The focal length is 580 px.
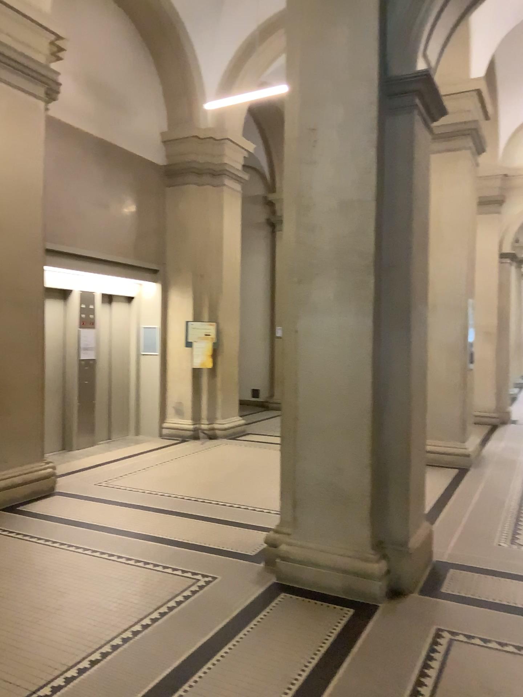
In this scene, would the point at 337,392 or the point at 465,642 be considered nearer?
the point at 465,642

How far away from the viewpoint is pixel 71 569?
386 cm

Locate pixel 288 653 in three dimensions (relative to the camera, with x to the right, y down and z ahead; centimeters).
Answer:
(14, 154, 286)

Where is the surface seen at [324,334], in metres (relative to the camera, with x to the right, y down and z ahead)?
(0.41, -0.04, 3.70)

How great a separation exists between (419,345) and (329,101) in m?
1.65

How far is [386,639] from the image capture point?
3012 mm

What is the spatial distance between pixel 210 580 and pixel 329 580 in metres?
0.77

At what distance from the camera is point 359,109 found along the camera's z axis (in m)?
3.58

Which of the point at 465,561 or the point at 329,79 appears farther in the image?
the point at 465,561

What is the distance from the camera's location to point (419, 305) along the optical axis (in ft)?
12.0

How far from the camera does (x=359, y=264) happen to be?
11.8 ft

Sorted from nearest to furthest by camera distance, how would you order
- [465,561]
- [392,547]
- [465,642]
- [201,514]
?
[465,642], [392,547], [465,561], [201,514]

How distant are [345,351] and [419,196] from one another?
1092 millimetres

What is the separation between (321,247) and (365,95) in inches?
37.8

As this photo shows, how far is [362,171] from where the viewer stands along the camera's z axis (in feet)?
11.7

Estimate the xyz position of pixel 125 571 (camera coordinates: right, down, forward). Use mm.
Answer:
(-889, 1521, 3818)

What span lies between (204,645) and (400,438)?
166 centimetres

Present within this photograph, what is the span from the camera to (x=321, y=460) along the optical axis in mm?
3711

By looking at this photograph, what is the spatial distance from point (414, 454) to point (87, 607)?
2152 mm

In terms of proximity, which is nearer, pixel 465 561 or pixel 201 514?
pixel 465 561

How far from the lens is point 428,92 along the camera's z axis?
12.0ft

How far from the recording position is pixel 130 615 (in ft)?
10.6

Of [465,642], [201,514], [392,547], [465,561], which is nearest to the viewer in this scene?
[465,642]
